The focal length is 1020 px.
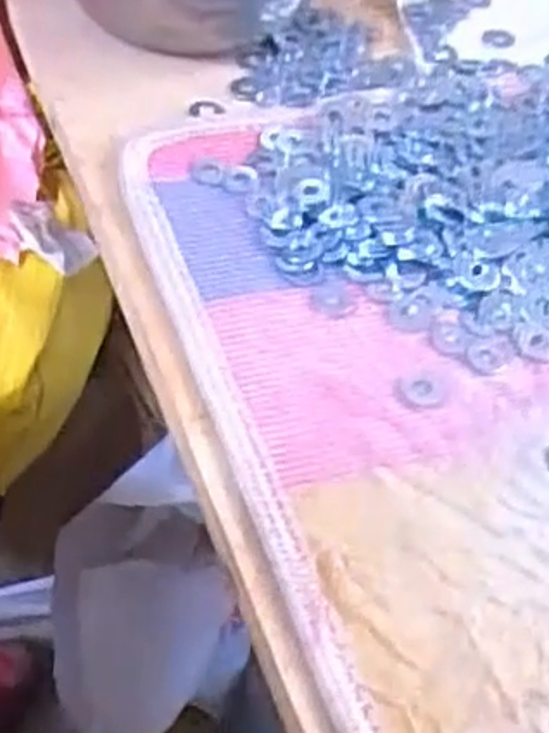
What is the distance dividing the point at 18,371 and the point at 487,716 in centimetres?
31.7

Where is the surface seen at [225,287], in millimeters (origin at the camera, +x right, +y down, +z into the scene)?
(-23, -34, 465)

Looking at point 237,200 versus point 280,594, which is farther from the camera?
point 237,200

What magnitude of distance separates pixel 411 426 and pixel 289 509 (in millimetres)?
75

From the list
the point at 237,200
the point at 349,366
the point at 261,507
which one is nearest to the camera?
the point at 261,507

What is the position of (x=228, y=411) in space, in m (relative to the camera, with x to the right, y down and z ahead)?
(-0.019, 0.019, 0.416)

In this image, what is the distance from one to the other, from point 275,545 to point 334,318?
0.128 m

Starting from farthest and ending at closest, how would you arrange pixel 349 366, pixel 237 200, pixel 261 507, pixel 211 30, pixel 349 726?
pixel 211 30, pixel 237 200, pixel 349 366, pixel 261 507, pixel 349 726

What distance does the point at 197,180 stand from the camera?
1.681 ft

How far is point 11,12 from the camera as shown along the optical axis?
574 mm

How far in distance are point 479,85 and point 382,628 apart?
1.167 feet

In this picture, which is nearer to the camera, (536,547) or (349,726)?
(349,726)

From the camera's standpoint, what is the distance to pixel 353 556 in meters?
0.382

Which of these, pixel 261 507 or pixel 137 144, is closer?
pixel 261 507

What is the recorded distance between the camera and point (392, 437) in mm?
429

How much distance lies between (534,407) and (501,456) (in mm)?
36

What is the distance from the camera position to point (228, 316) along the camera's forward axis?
455mm

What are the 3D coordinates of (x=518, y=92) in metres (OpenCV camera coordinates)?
(0.134, -0.149, 0.607)

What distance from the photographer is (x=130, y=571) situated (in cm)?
67.1

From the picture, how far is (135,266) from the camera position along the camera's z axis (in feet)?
1.523

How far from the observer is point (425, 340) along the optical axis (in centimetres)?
47.1

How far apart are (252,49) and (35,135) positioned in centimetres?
13.0

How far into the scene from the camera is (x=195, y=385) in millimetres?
422
